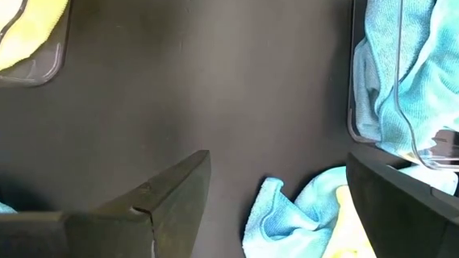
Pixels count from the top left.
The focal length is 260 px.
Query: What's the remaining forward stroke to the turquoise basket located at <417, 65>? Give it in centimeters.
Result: 17.6 cm.
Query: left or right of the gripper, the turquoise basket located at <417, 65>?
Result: Right.
